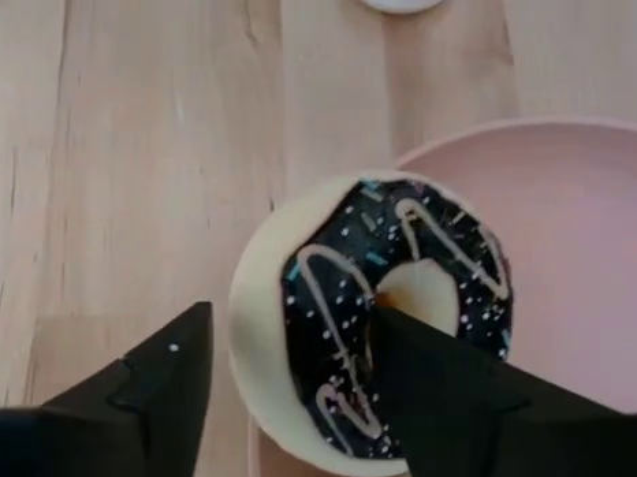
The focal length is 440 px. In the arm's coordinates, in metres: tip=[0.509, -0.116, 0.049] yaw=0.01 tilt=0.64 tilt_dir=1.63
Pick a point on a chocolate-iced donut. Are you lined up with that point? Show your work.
Chocolate-iced donut: pixel (351, 321)
Where the gripper would land if it went straight down: (294, 327)
Error right in the image ≈ 0.013 m
Error up in the image ≈ 0.000 m
Image right, in the arm's axes = (cos(yaw), sin(yaw)) = (cos(0.01), sin(0.01)) = (1.000, 0.010)
Image up, in the arm's axes = (-sin(yaw), cos(yaw)) = (-0.010, 1.000)
Move = error right × image right + error up × image up = 0.013 × (1.000, 0.010) + 0.000 × (-0.010, 1.000) = (0.013, 0.000) m
Goal = tip + move = (0.509, -0.116) + (0.013, 0.000) = (0.522, -0.116) m
Length of the move = √(0.013² + 0.000²) = 0.013 m
Lined up (within 0.02 m)? 0.013 < 0.02, so yes
